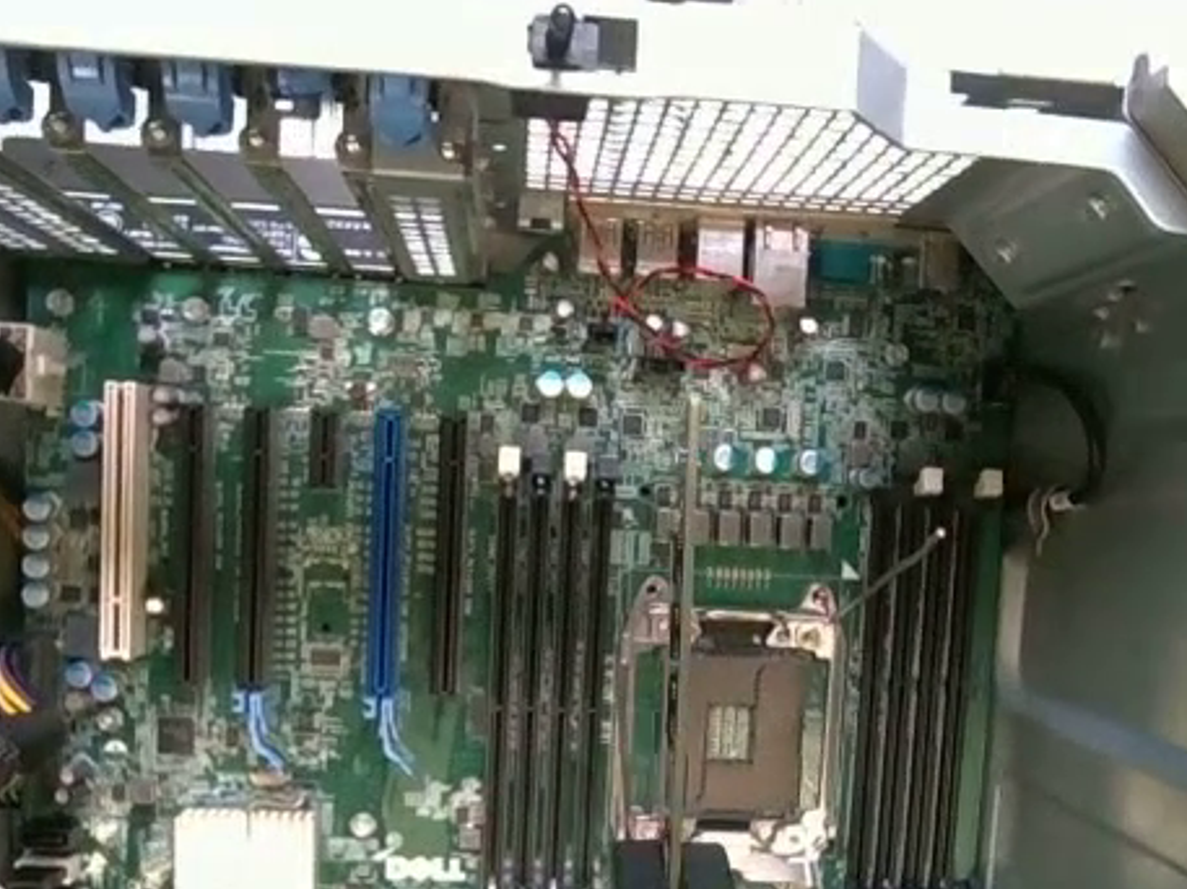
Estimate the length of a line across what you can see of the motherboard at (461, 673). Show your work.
Actual size ≈ 31.2 cm
Endpoints: (48, 680), (985, 665)
Apparent size = sqrt((985 - 48)^2 + (680 - 665)^2) = 937 px
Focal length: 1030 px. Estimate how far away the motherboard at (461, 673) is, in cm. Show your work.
Distance from the camera = focal length * actual size / apparent size = 1030 * 31.2 / 937 = 34.3 cm
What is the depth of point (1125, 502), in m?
0.284
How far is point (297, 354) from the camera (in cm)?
32.9
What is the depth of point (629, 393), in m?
0.335
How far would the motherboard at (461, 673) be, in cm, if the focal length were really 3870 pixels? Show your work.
Distance from the camera = focal length * actual size / apparent size = 3870 * 31.2 / 937 = 128.9 cm
